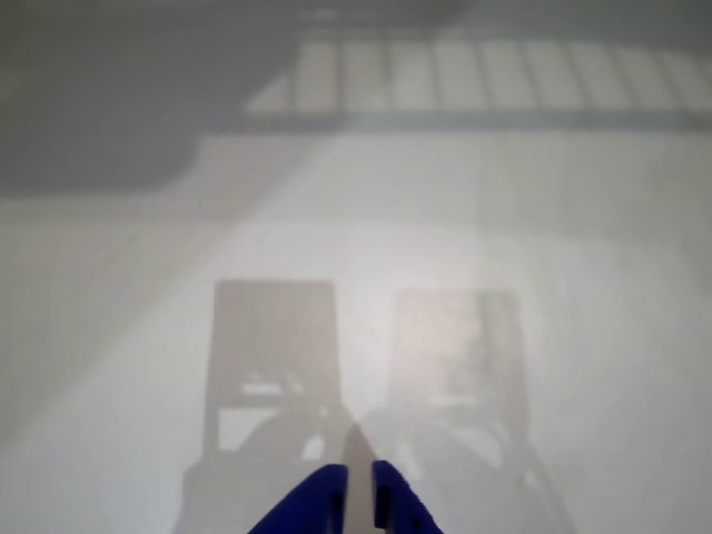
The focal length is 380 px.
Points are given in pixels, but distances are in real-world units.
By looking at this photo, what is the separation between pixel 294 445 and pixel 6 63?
0.301 m

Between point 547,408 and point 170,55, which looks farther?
point 170,55

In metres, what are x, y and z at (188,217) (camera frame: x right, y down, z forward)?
(-0.083, -0.028, 0.195)

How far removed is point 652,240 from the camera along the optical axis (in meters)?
0.181

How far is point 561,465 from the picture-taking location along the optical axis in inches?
5.74

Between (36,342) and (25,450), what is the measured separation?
0.045 meters

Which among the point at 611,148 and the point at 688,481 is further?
the point at 611,148

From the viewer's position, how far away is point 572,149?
0.668 feet

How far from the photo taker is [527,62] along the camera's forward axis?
0.230 metres

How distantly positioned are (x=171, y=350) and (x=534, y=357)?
0.507ft

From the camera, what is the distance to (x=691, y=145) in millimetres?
202

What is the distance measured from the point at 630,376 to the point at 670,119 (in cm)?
14.9

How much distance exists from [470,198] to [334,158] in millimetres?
74

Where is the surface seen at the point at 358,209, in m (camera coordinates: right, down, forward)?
(0.002, -0.032, 0.194)

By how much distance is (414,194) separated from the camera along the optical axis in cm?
19.7

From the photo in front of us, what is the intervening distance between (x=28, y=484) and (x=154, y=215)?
125 mm

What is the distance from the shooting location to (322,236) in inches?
7.42

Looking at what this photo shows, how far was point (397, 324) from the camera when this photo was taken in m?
0.170

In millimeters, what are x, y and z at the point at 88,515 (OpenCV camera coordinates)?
(-100, 92, 144)

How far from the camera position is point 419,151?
0.681ft

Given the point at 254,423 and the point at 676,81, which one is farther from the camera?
the point at 676,81
